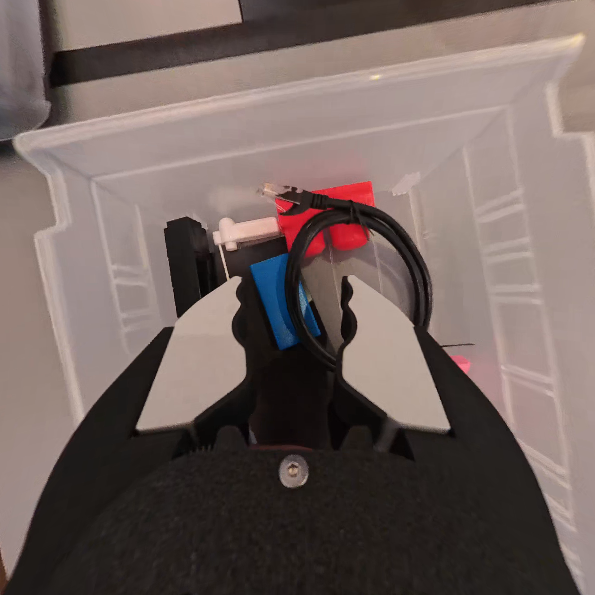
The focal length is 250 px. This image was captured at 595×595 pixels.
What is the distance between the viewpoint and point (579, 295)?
0.346ft

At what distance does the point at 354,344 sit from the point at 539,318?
10.7cm

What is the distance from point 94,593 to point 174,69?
0.894ft

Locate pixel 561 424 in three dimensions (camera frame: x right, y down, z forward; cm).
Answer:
(12.9, 6.2, 12.2)

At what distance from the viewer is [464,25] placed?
192 mm

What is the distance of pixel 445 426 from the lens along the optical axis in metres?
0.060

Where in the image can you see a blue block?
[273, 299]

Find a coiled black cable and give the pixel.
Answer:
(360, 270)

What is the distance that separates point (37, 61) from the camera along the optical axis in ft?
0.568

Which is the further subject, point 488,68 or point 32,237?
point 32,237

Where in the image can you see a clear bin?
[225,135]

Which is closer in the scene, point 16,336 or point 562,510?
point 562,510

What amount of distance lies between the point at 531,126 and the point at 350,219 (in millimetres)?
86

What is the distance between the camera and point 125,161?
0.108 meters

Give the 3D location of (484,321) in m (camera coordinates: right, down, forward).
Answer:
(0.116, 0.015, 0.155)

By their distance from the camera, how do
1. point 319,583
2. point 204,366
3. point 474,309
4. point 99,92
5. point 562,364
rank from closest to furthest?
1. point 319,583
2. point 204,366
3. point 562,364
4. point 474,309
5. point 99,92

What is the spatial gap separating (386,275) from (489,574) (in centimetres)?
17.4

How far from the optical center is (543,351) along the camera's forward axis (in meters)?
0.124

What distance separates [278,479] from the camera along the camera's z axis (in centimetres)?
4.8

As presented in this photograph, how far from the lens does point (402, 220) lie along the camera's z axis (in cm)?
19.4

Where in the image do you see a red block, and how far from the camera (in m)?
[352, 236], 0.167 m
